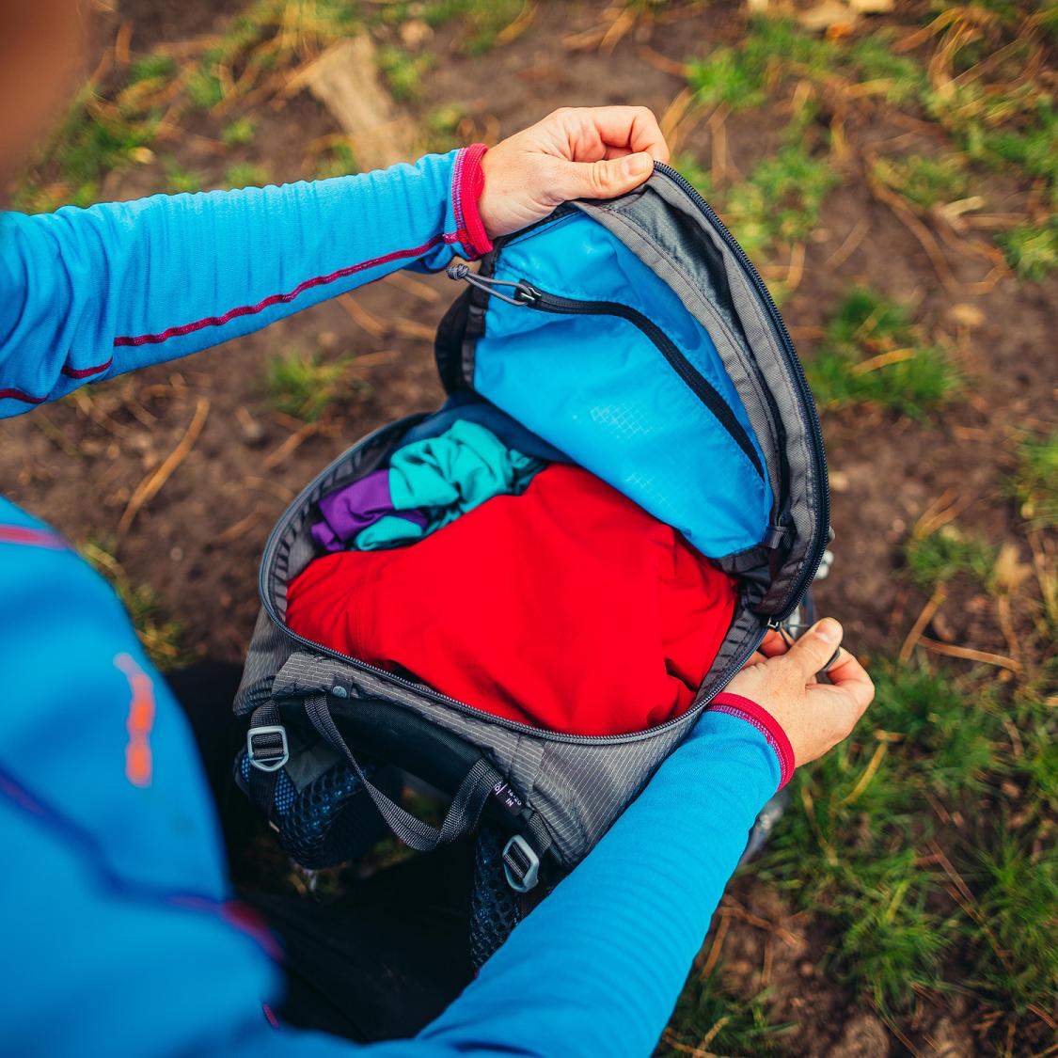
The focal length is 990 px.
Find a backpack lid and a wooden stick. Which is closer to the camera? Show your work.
Backpack lid: at (655, 373), depth ≈ 55.8 cm
Wooden stick: at (165, 466), depth ≈ 85.4 cm
Comparison: 55.8 < 85.4
Closer: backpack lid
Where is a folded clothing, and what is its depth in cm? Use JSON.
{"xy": [534, 607], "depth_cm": 55.3}
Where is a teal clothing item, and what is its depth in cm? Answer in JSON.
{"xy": [448, 482], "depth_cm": 60.2}
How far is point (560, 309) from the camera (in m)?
0.557
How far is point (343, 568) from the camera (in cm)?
58.1
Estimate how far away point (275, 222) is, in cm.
53.5
